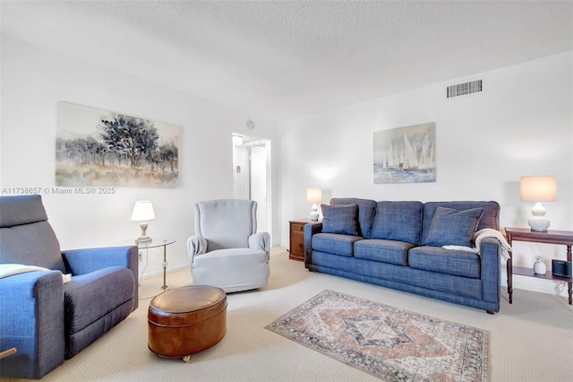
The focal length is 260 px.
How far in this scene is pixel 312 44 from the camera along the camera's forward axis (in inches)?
99.3

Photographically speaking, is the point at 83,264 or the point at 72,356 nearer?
the point at 72,356

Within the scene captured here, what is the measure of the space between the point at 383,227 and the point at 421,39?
210cm

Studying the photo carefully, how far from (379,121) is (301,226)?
6.67 ft

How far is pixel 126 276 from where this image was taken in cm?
214

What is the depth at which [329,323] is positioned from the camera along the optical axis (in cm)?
216

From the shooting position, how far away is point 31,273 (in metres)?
1.58

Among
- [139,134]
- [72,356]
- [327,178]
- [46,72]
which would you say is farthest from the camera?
[327,178]

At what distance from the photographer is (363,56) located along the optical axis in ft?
9.07

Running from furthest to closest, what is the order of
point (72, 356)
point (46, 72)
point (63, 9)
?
point (46, 72)
point (63, 9)
point (72, 356)

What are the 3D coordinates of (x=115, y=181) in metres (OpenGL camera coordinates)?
(-2.00, 0.11, -3.04)

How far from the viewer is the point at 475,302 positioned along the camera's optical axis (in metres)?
2.38

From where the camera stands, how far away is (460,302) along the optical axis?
2.46 meters

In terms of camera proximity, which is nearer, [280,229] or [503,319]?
[503,319]

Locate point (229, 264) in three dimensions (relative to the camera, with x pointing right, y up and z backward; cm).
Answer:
(-59, -77, -271)

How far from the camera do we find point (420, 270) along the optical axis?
2.67m

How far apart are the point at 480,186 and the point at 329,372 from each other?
2912mm

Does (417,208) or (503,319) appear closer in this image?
(503,319)

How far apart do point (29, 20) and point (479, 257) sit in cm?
439

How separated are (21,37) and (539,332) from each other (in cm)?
506

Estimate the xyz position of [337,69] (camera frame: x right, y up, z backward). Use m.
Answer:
(0.61, 1.43, -3.05)

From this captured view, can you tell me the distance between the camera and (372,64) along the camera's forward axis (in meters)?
2.93

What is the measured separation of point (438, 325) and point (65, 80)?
4207 millimetres
